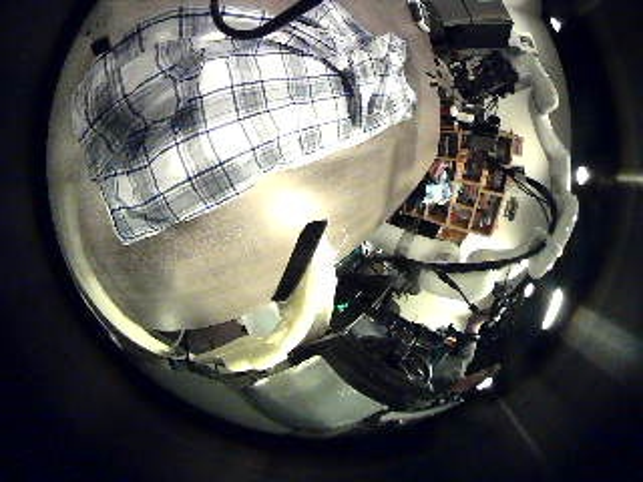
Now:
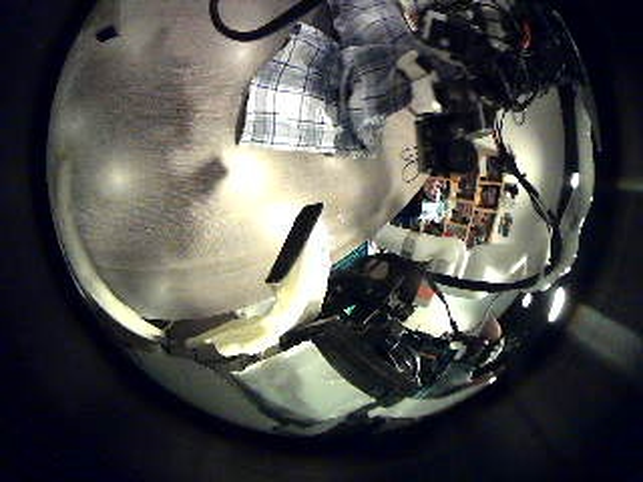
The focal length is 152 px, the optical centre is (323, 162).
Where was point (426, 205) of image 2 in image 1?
[431, 188]
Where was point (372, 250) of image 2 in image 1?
[367, 248]
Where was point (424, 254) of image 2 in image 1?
[419, 258]
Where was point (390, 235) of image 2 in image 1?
[385, 236]
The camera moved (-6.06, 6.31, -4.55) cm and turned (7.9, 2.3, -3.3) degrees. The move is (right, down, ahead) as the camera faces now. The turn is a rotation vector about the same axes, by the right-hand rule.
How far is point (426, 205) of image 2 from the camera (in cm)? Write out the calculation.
In image 1: (431, 188)
Lens distortion: too large to triangulate
Depth by eye ≈ 138.7 cm
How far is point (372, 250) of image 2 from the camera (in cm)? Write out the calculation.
In image 1: (367, 248)
Lens distortion: too large to triangulate
Depth by eye ≈ 50.4 cm
